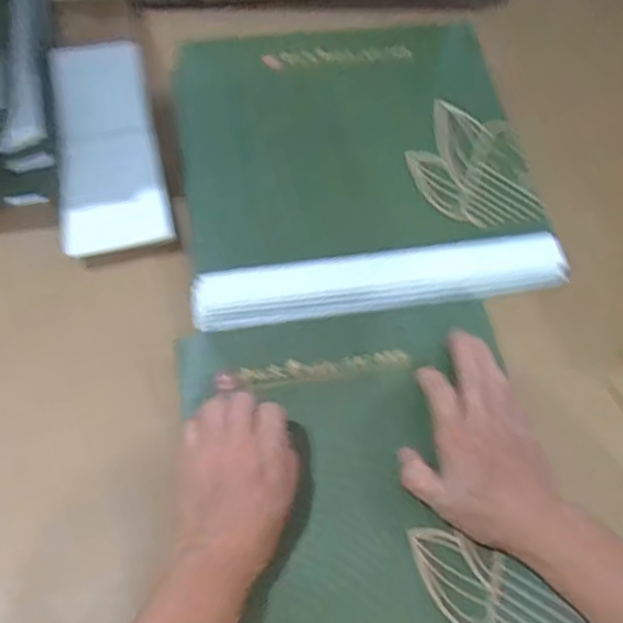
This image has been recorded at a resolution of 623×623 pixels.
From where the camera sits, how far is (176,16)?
73.8cm

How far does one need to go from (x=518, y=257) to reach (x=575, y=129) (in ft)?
1.253

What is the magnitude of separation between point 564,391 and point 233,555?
29.8 centimetres

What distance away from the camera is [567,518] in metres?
0.406

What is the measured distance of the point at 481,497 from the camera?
1.378ft

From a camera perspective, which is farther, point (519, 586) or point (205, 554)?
point (519, 586)

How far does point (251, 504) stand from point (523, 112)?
0.700 m

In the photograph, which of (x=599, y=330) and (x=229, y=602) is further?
(x=599, y=330)

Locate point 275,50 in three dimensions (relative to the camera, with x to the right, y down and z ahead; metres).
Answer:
(-0.038, -0.270, 0.632)

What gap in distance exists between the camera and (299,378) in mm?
503

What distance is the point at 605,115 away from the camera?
2.675ft

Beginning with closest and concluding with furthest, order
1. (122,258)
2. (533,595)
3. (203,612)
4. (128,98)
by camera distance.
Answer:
(203,612) < (533,595) < (122,258) < (128,98)

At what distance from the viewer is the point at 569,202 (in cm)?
81.4

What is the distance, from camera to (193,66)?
2.034 feet

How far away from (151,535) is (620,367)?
408 millimetres

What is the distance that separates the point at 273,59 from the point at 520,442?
44.1 centimetres

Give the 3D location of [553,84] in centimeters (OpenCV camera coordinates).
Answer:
(33.5, -31.5, 84.5)

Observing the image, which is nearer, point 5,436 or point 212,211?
point 5,436

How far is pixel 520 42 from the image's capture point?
849 mm

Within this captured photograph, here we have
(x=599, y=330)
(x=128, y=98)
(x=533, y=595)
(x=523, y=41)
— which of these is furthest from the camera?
(x=523, y=41)

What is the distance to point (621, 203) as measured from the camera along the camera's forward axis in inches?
31.29

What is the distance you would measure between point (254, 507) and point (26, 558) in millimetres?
171

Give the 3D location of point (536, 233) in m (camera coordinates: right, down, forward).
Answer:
(0.207, -0.072, 0.563)
